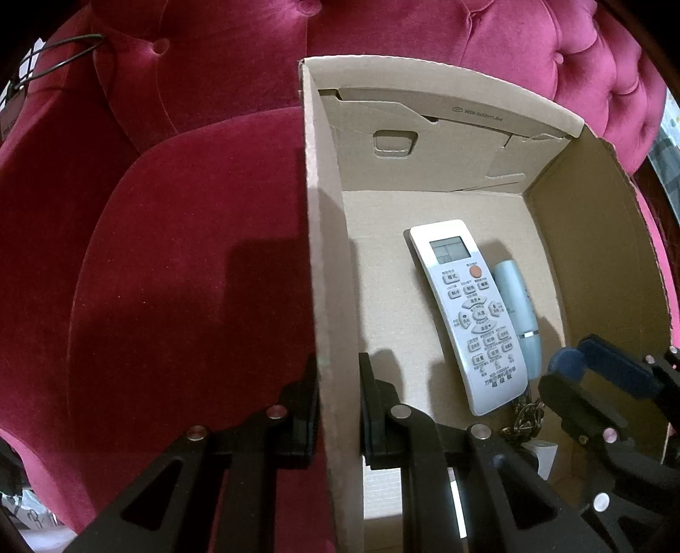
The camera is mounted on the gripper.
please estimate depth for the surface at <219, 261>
Roughly 18.5 centimeters.
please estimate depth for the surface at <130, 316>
Roughly 17.1 centimeters.
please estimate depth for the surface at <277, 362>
Roughly 15.9 centimeters.
